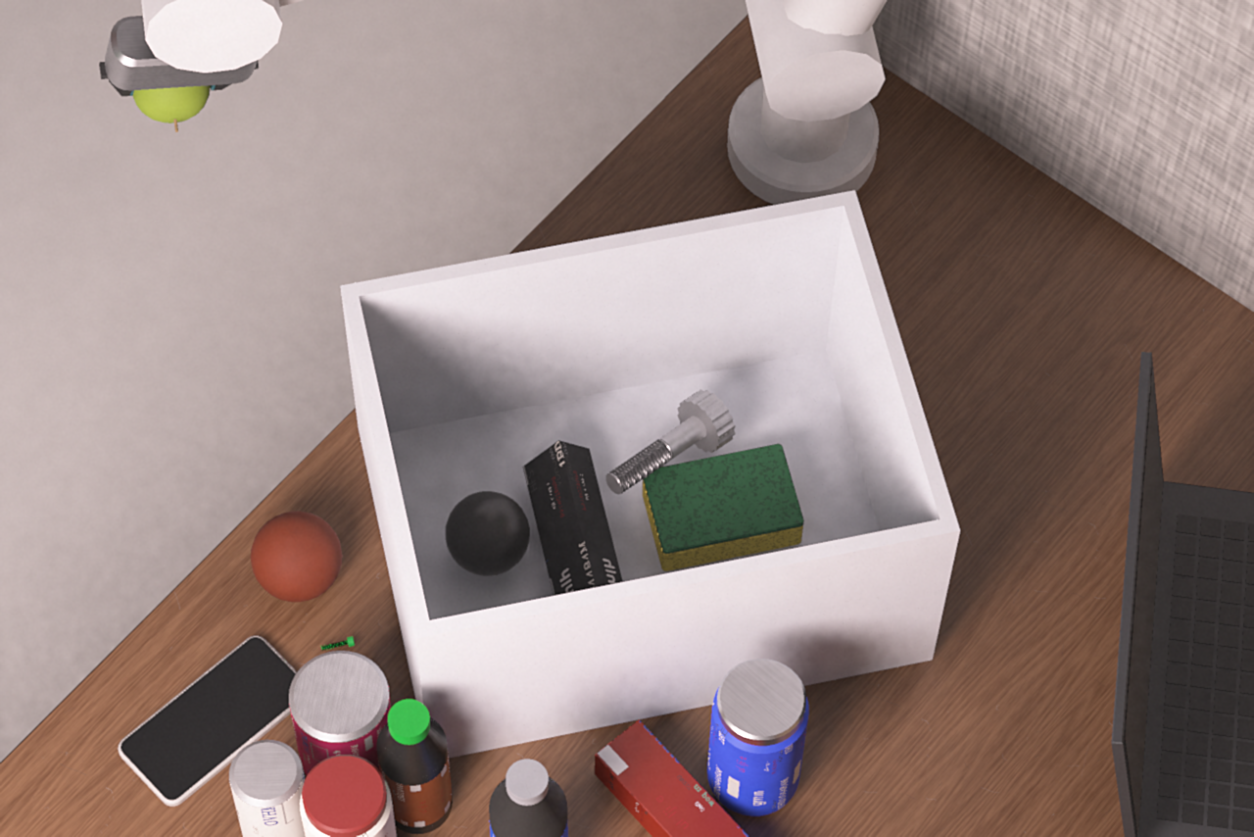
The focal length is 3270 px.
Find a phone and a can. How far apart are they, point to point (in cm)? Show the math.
Phone: at (211, 721), depth ~ 251.8 cm
Can: at (338, 708), depth ~ 241.3 cm
Difference across the image ~ 10.9 cm
Depth difference = 251.8 - 241.3 = 10.5 cm
Straight-line distance = sqrt(difference across the image**2 + depth difference**2) = sqrt(10.9**2 + 10.5**2) = 15.1 cm
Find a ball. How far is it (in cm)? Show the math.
Pixel: (487, 533)
Edges: (445, 533), (529, 533)
Span in the image = 529 - 445 = 84 px
Actual span ~ 6.6 cm
Distance from the camera = focal length * actual span / span in the image = 3270 * 6.6 / 84 = 256.9 cm
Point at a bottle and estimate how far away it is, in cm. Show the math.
Pixel: (528, 804)
Edges: (491, 798), (565, 798)
Span in the image = 565 - 491 = 74 px
Actual span ~ 5.3 cm
Distance from the camera = focal length * actual span / span in the image = 3270 * 5.3 / 74 = 234.2 cm
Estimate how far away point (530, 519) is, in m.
2.612
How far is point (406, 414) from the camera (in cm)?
262.8
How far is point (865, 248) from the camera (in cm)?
248.3
